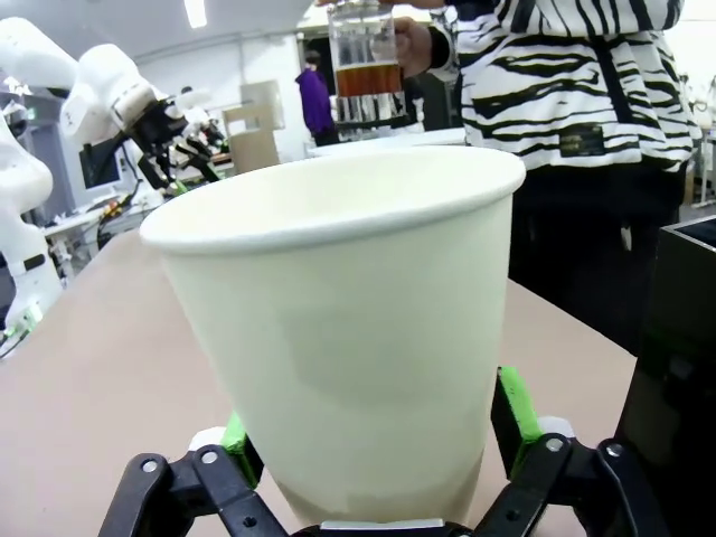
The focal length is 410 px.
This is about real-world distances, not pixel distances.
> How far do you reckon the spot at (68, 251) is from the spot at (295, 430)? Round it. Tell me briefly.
Looks like 102 in.
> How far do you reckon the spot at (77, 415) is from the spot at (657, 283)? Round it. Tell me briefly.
Looks like 15 in.
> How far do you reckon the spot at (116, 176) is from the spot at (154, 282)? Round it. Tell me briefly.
Looks like 106 in.
